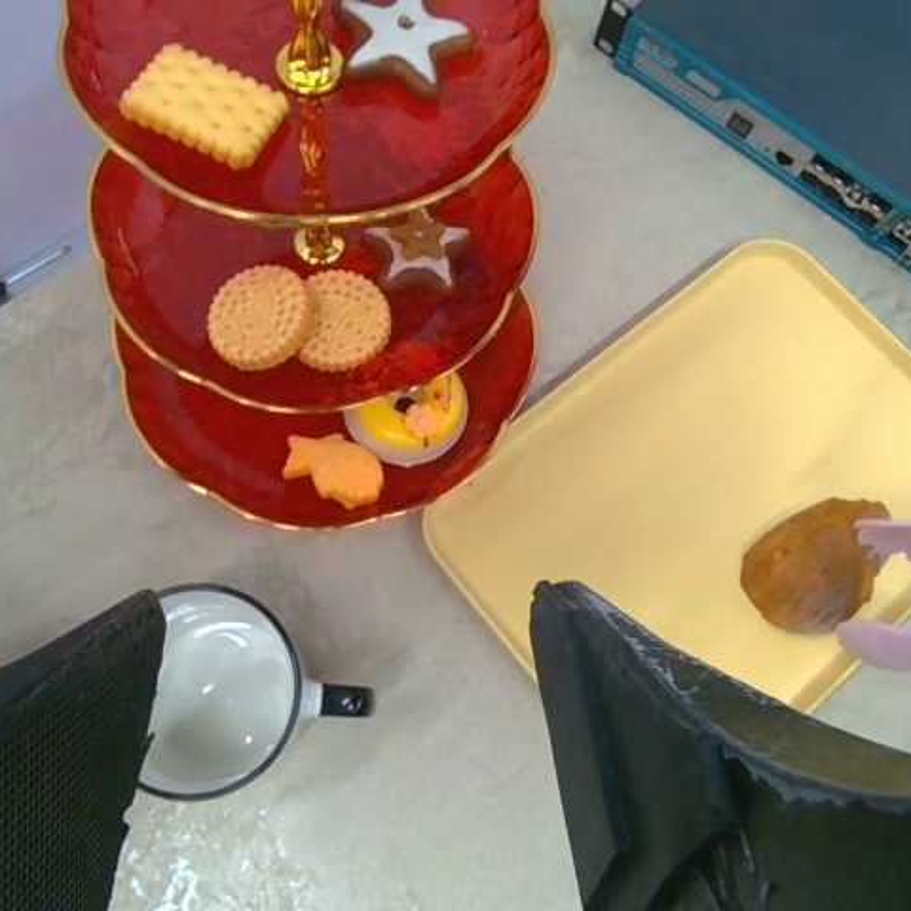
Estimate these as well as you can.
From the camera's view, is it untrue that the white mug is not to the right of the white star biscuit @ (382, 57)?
no
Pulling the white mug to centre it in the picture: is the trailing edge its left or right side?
left
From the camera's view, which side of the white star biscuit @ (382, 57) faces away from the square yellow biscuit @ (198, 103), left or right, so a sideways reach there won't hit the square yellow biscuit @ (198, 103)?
right
